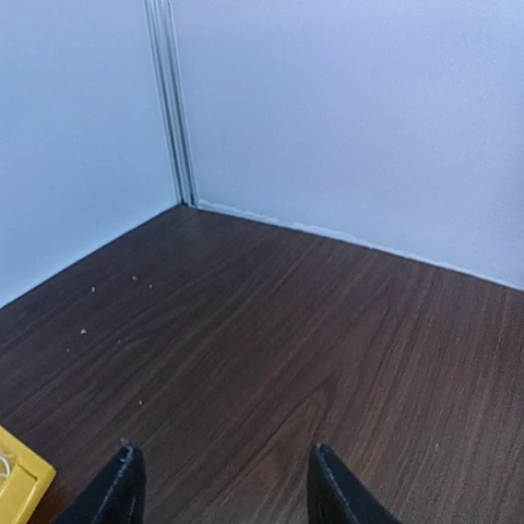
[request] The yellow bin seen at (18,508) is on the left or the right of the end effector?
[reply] left
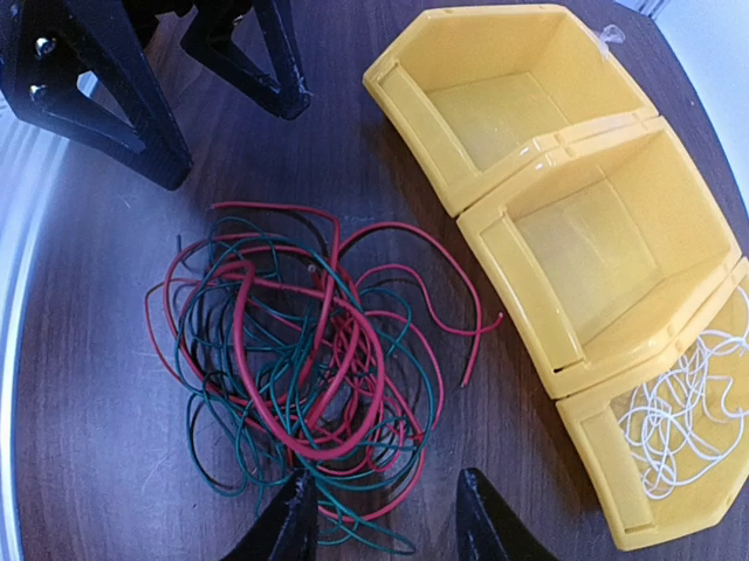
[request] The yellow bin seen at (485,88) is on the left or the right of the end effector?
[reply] right
